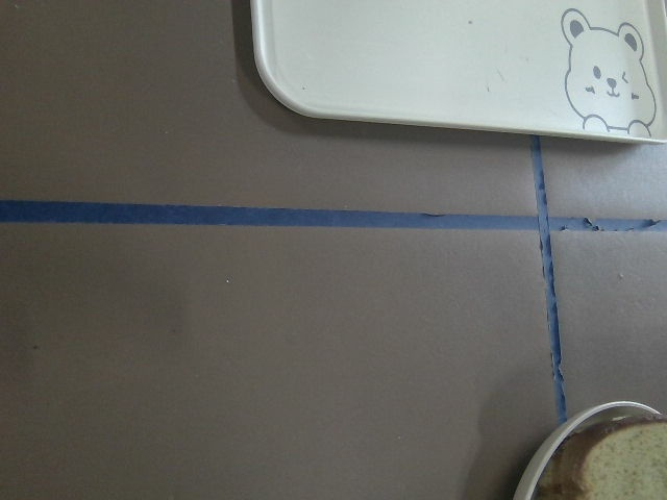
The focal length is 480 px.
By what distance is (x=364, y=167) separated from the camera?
11.57 inches

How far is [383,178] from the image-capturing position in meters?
0.30

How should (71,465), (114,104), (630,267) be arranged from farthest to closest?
(630,267) > (114,104) > (71,465)

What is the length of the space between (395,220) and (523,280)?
110 mm

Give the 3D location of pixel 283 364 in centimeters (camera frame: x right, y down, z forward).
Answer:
(-2.7, 6.0, 26.0)

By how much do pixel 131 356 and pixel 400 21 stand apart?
25.8 centimetres

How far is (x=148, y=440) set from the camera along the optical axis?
0.23 metres

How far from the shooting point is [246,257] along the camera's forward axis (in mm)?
258

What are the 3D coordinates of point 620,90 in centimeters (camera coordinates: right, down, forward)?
(24.0, -13.7, 40.5)

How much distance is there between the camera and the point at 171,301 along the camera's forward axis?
0.24m

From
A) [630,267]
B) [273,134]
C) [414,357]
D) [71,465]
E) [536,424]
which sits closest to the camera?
[71,465]

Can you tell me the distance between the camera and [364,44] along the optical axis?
0.986 ft

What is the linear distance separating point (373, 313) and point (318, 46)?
16.1 cm

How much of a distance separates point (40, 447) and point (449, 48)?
327mm

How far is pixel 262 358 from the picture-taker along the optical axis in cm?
25.6

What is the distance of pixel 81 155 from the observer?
0.23 metres

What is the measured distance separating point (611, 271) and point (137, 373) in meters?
0.35

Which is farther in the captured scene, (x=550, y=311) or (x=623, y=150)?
(x=623, y=150)

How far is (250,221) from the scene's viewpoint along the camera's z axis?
10.26 inches

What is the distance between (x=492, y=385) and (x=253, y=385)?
0.16m

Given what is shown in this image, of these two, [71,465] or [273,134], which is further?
[273,134]

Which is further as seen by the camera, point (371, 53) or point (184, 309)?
point (371, 53)

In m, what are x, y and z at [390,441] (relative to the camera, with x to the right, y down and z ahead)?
(0.033, 0.110, 0.283)
